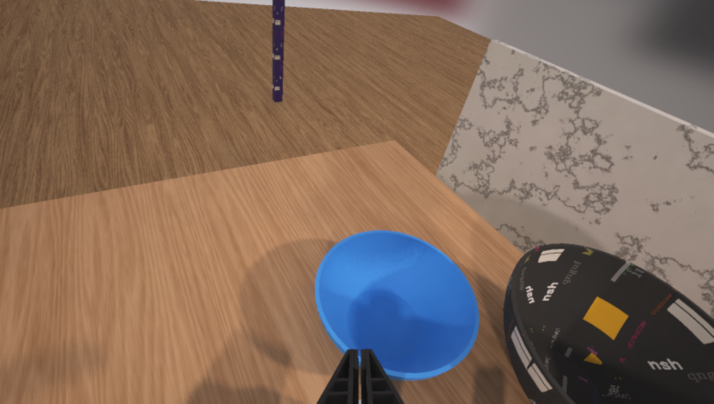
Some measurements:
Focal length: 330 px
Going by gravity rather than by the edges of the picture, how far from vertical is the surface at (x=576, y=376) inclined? 90°
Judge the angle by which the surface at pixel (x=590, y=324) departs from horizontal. 55°
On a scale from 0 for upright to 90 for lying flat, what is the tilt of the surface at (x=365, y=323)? 90°
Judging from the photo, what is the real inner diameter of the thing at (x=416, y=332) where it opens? 6 inches
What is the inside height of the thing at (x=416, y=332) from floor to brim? 2 inches
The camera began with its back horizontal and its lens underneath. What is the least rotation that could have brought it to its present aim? 50°
